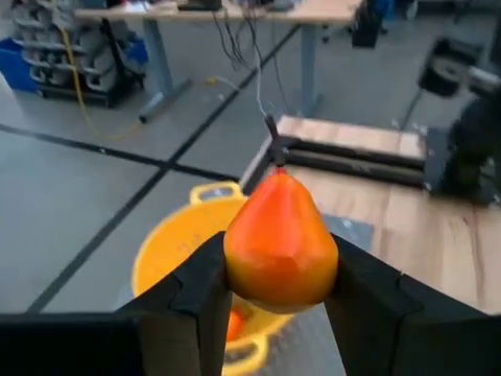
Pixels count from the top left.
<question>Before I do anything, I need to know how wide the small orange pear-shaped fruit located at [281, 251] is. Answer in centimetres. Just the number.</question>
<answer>2.9</answer>
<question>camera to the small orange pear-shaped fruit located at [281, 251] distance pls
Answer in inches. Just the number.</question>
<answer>3.0</answer>
